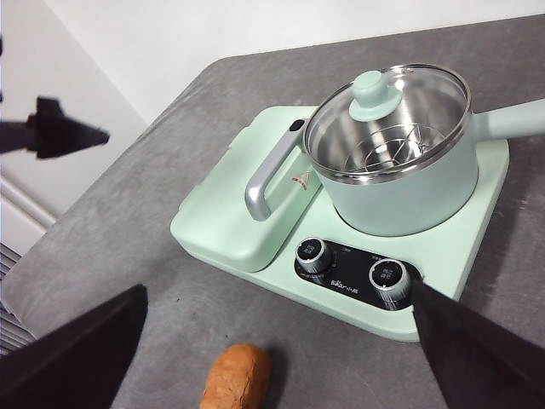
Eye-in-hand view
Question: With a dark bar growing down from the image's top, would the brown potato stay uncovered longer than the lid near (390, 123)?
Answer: Yes.

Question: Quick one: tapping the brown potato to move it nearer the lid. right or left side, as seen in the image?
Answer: Left.

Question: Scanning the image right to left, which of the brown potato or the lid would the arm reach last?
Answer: The brown potato.

